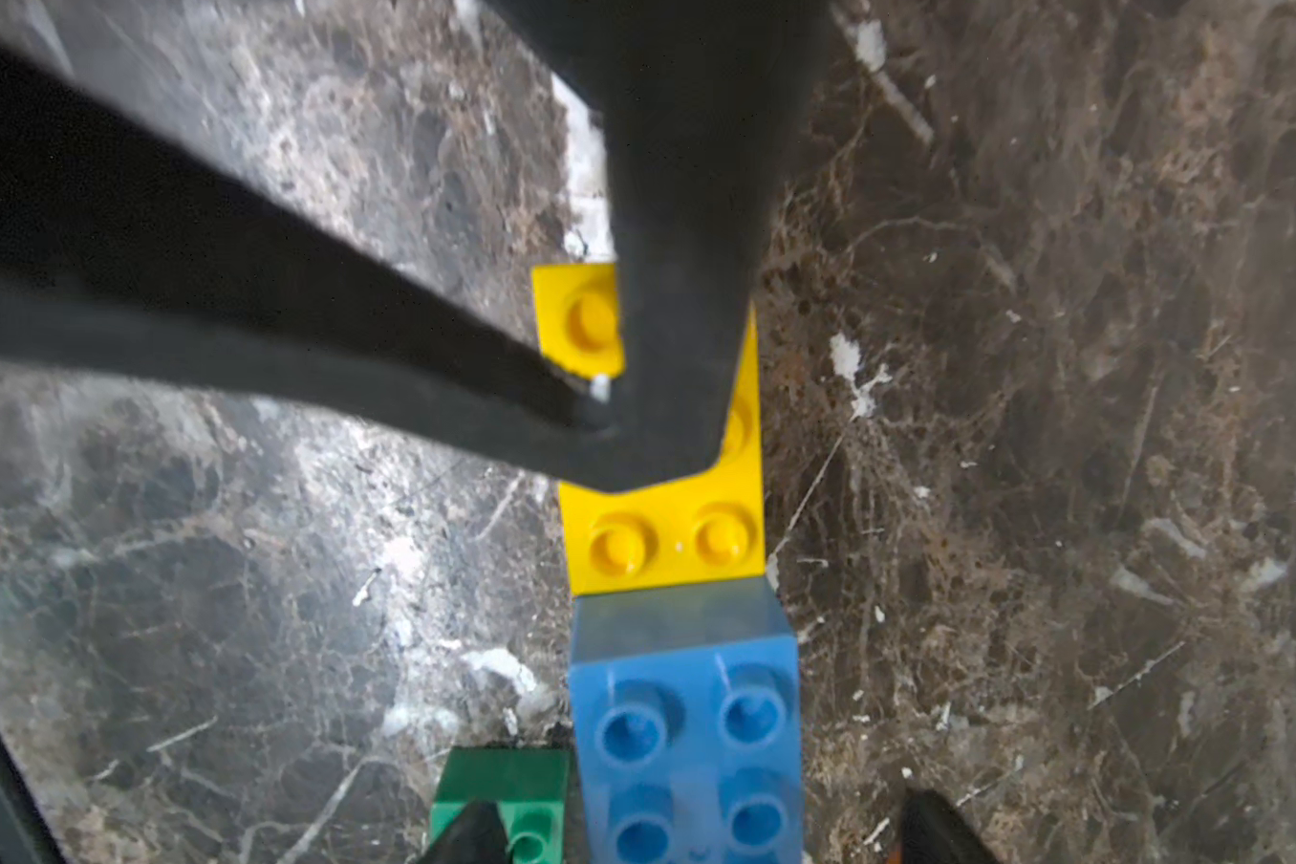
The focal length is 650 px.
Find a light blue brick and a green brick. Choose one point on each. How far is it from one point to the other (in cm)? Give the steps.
Light blue brick: at (682, 658), depth ≈ 8.7 cm
Green brick: at (517, 777), depth ≈ 16.4 cm
Gap in the image plane ≈ 6.6 cm
Depth gap = 16.4 - 8.7 = 7.7 cm
Straight-line distance = √(gap in the image plane² + depth gap²) = √(6.6² + 7.7²) = 10.1 cm
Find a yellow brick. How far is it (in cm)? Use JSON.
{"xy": [682, 530], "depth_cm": 10.1}
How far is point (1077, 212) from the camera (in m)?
0.157
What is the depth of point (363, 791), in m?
0.172
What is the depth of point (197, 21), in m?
0.125
